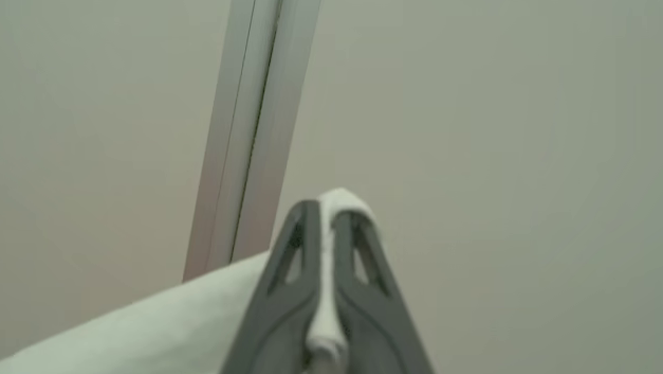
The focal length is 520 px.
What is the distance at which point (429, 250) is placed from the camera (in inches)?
15.93

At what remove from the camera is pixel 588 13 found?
1.256ft

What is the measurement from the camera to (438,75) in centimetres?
40.1

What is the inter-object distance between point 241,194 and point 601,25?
30.5cm

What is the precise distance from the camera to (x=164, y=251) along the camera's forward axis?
0.432 metres

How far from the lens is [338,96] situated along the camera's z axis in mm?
412

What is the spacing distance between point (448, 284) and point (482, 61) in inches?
6.85

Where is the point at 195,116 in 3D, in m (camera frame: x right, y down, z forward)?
(-0.113, -0.059, 0.425)

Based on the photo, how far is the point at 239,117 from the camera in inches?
16.78

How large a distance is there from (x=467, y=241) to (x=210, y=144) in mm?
221

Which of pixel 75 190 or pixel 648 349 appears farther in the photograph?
pixel 75 190

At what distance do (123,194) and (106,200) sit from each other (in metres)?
0.016

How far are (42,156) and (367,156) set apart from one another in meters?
0.275

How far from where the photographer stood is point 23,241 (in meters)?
0.446

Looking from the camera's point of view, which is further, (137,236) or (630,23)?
(137,236)

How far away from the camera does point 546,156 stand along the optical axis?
39.6 cm

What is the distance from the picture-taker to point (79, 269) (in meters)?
0.443

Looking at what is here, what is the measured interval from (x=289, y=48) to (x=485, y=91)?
160 mm

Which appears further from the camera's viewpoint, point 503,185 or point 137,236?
point 137,236

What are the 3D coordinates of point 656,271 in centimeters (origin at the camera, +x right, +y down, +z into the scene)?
(24.9, 6.5, 39.3)

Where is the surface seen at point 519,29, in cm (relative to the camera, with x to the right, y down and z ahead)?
(14.2, -12.0, 39.0)
